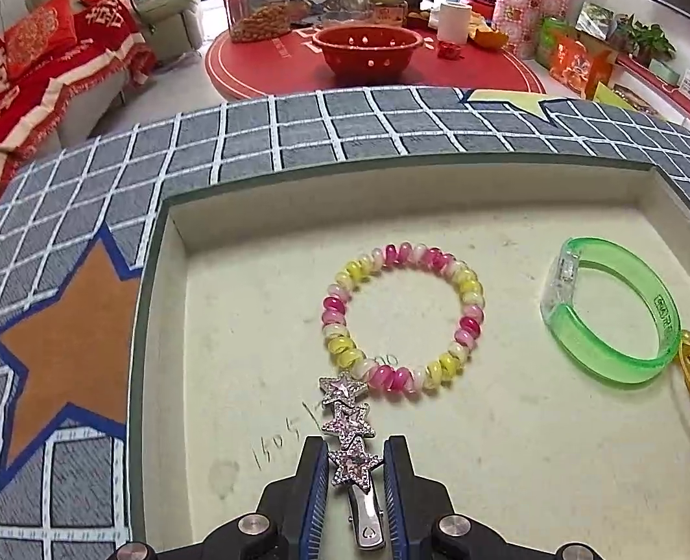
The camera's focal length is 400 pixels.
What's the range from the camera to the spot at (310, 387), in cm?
14.0 centimeters.
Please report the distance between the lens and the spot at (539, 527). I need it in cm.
10.2 centimeters.
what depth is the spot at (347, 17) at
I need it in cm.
87.0 centimeters.
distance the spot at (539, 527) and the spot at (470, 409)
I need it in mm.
50 millimeters.
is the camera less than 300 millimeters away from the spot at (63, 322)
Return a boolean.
True
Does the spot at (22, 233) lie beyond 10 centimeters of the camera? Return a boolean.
True
